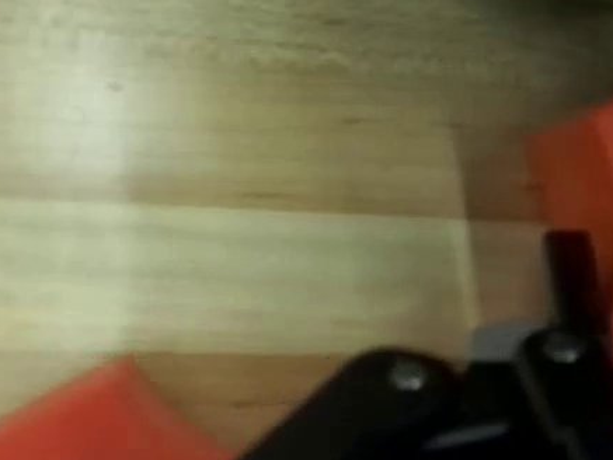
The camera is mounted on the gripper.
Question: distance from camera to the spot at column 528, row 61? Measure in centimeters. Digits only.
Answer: 19.2

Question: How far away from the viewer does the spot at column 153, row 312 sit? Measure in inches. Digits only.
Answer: 7.5

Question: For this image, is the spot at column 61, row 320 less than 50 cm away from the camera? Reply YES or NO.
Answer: YES

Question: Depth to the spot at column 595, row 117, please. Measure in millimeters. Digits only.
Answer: 161

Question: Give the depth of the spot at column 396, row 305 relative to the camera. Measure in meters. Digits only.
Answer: 0.191

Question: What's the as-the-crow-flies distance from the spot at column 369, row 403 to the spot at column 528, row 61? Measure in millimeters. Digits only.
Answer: 100

